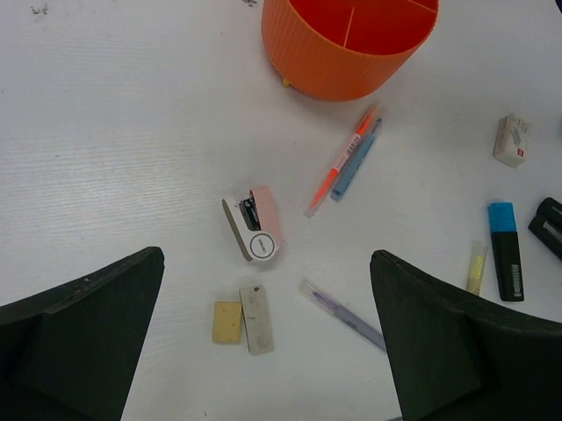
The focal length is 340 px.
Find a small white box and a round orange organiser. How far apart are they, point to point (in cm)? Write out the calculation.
Small white box: at (512, 140), depth: about 38.7 cm
Round orange organiser: at (332, 48), depth: about 26.8 cm
Gap across the image: about 22.9 cm
Depth gap = 38.7 - 26.8 = 11.9 cm
Straight-line distance = sqrt(gap across the image^2 + depth gap^2) = sqrt(22.9^2 + 11.9^2) = 25.8 cm
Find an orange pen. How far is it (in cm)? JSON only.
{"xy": [354, 140], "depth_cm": 34.9}
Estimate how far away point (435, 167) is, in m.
0.374
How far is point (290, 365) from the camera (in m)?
0.295
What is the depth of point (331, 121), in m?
0.357
